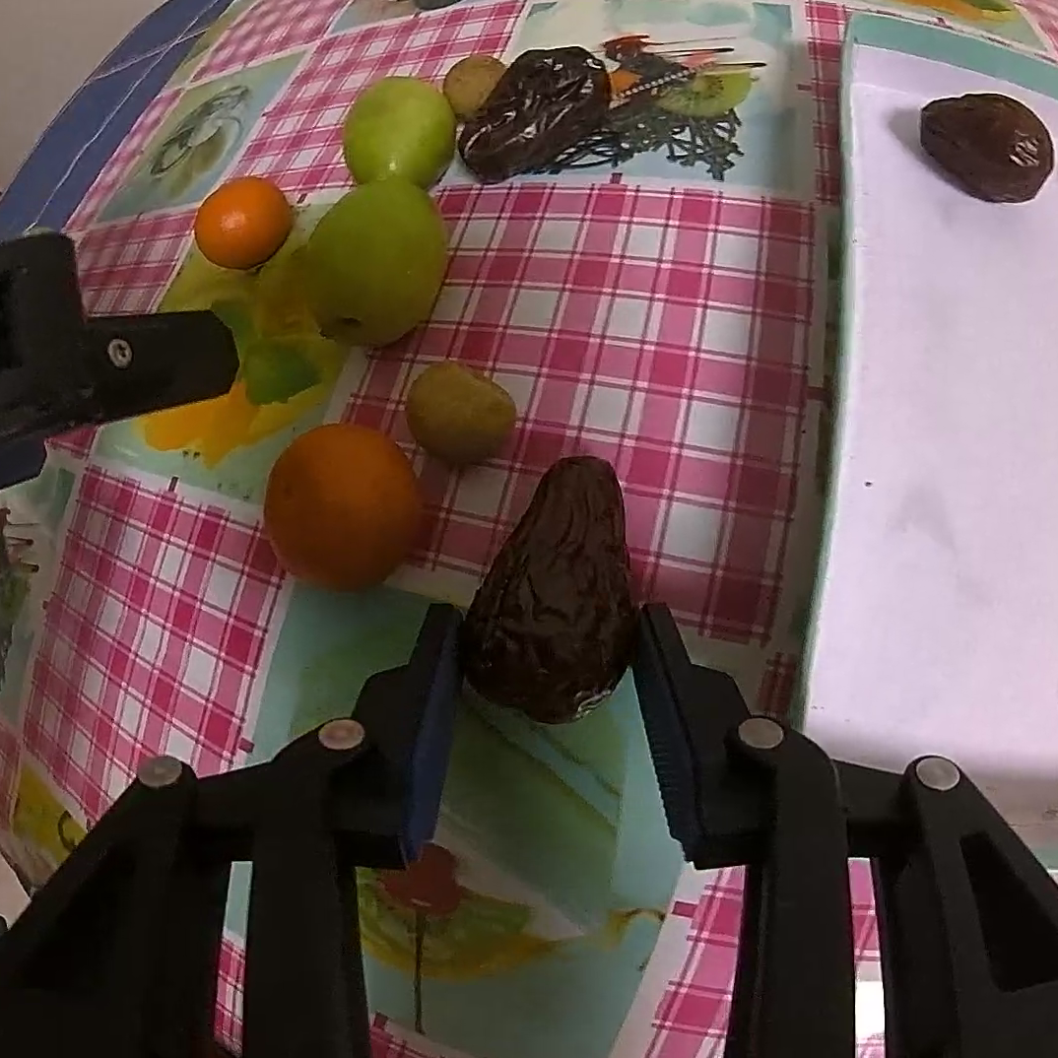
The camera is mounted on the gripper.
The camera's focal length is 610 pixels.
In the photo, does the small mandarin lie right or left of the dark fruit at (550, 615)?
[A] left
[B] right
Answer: [A] left
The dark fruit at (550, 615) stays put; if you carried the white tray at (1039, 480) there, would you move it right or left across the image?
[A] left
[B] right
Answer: [A] left
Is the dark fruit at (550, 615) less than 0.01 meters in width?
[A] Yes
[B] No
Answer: [B] No
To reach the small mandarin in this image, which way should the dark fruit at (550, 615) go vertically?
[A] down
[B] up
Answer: [B] up
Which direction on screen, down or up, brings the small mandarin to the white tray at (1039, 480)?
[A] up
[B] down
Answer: [B] down
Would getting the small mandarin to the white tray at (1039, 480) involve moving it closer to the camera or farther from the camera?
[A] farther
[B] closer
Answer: [B] closer
